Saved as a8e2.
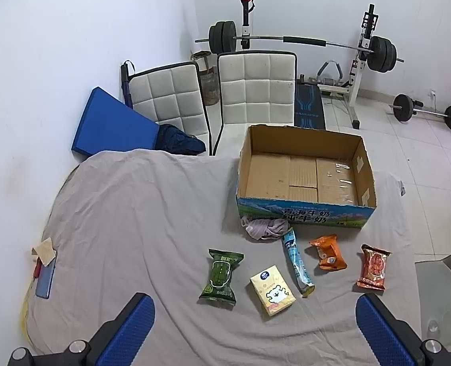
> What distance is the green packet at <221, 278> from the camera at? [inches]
approx. 19.1 in
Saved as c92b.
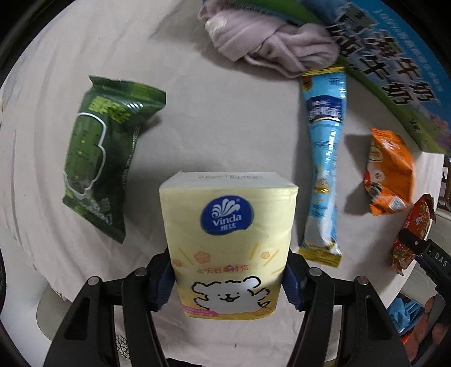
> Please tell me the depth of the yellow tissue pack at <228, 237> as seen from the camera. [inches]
approx. 2.9 in
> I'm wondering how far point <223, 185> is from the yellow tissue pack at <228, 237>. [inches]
approx. 0.9 in
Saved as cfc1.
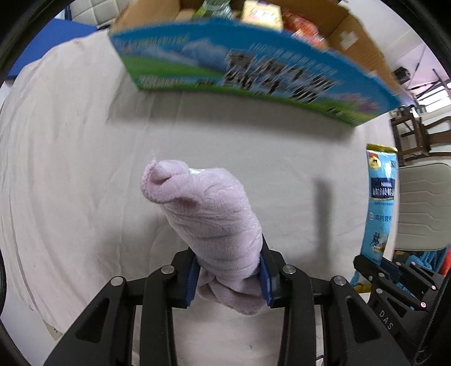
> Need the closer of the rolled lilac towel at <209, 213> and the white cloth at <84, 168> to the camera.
the rolled lilac towel
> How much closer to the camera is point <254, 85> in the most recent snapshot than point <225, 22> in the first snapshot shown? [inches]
56.7 in
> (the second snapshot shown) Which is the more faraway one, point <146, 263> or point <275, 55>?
point <146, 263>
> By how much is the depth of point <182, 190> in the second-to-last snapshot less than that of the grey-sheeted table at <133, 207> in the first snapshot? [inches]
23.8 in
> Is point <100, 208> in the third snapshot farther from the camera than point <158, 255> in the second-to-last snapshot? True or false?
true
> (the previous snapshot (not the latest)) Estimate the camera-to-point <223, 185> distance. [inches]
approx. 2.8 in
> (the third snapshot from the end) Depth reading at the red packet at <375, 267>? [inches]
approx. 18.2 in
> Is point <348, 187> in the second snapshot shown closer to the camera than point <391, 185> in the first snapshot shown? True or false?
true
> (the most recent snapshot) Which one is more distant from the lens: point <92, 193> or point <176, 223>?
point <92, 193>
